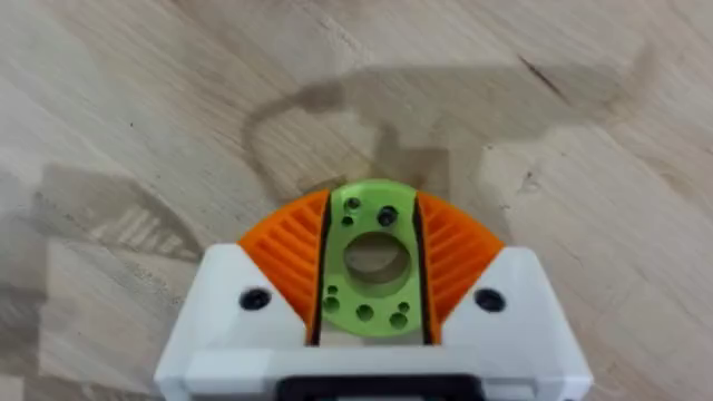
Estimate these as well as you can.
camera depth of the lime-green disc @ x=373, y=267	0.23m
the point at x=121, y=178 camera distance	0.24m
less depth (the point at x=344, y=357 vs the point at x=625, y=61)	the point at x=344, y=357
